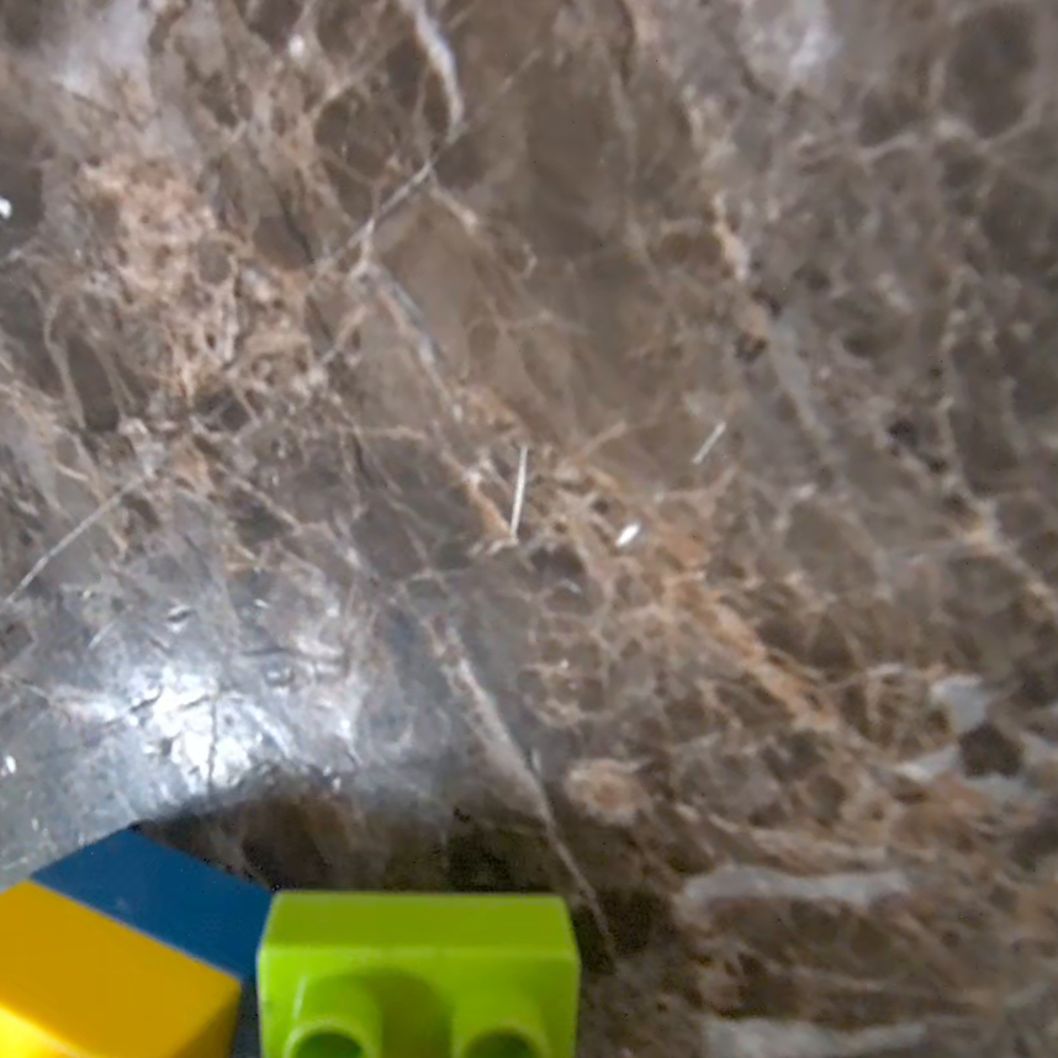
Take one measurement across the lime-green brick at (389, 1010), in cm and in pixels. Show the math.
Real size ≈ 3.1 cm
Opposite edges: (261, 1008), (578, 1013)
Apparent size = √((578 - 261)² + (1013 - 1008)²) = 317 px
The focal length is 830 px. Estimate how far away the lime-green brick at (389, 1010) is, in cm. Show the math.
Distance from the camera = focal length × real size / apparent size = 830 × 3.1 / 317 = 8.1 cm
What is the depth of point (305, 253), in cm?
10.4
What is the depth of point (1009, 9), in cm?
7.9
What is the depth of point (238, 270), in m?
0.107
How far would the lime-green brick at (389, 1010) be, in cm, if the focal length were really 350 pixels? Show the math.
Distance from the camera = focal length × real size / apparent size = 350 × 3.1 / 317 = 3.4 cm
